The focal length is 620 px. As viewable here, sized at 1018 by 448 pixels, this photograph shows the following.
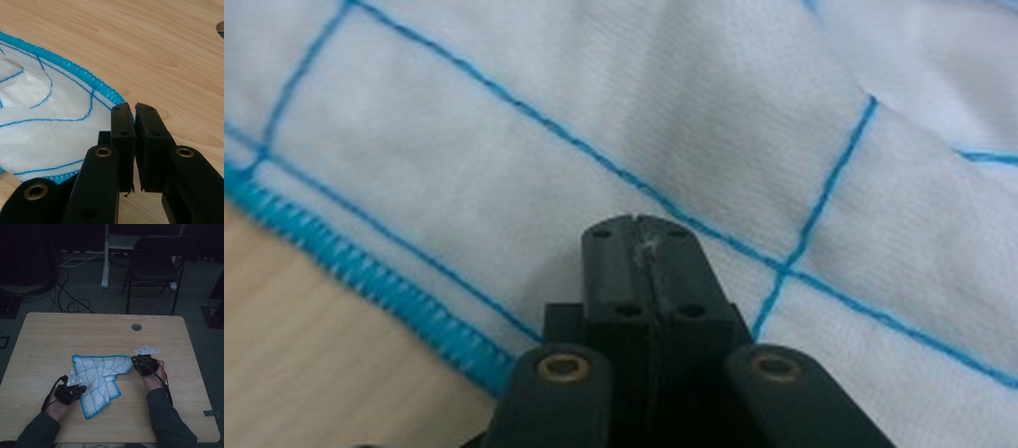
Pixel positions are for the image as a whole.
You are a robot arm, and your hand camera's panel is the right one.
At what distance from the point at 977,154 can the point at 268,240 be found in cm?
14.9

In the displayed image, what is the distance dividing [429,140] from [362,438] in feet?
0.196

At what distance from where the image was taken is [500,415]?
0.062m

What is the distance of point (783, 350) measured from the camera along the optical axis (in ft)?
0.250

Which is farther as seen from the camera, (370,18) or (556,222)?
(370,18)

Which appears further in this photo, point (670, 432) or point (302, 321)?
point (302, 321)

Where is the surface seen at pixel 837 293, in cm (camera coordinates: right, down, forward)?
(3.5, 1.1, 10.3)

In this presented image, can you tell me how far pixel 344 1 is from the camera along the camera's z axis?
0.455 feet

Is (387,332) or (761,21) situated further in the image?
(761,21)

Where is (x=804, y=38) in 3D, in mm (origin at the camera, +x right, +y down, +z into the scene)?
(40, -41, 141)

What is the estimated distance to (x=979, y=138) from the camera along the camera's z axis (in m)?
0.143

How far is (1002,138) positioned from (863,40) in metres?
0.037

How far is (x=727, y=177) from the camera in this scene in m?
0.113

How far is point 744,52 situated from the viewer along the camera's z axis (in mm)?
135

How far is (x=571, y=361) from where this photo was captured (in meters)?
0.073

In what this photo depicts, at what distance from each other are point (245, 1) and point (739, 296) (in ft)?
0.414

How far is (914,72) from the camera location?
149 mm

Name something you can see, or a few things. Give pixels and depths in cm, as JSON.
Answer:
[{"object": "cloth", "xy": [571, 80], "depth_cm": 13.7}]
